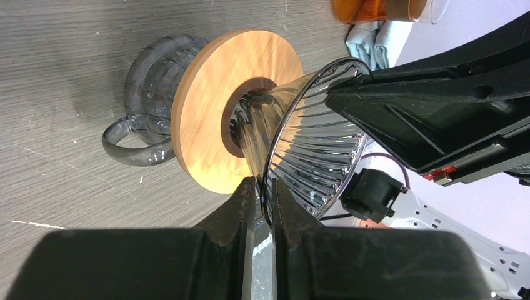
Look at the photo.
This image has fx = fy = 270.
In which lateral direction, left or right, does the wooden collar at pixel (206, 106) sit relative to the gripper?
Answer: left
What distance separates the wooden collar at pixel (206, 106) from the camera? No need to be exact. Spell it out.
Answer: six inches
